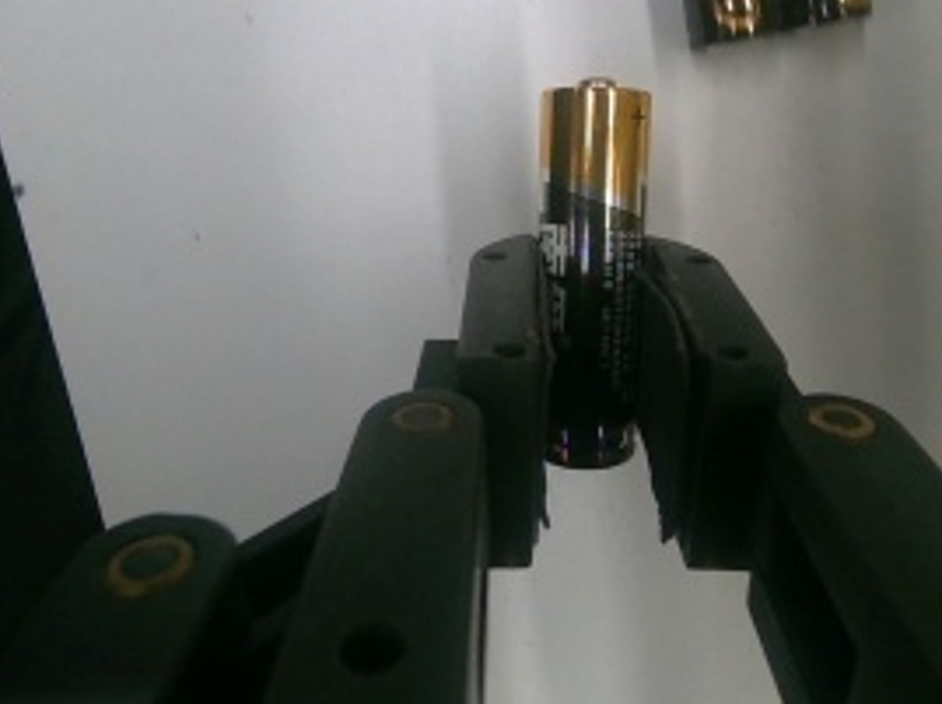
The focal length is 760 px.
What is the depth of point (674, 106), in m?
0.129
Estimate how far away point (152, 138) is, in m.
0.128
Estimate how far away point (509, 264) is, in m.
0.101
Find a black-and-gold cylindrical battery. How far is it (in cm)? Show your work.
Position in the image: (597, 113)
Endpoints: (577, 463), (597, 82)
Span in the image = √((597 - 577)² + (463 - 82)²) = 382 px
Real span ≈ 5.2 cm
Depth = focal length · real span / span in the image = 760 · 5.2 / 382 = 10.3 cm
